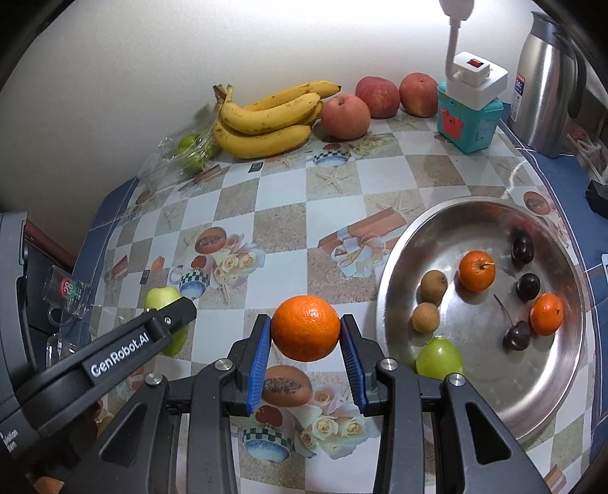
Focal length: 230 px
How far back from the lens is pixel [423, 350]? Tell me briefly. Approximately 5.9 inches.
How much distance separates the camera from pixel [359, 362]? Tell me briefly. Estimated at 3.2 inches.
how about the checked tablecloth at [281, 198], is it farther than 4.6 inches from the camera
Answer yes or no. yes
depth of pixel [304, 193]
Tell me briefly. 10.9 inches or so.
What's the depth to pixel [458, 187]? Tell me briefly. 8.7 inches from the camera.
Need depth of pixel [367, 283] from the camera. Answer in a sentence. I'd estimate 8.3 inches.
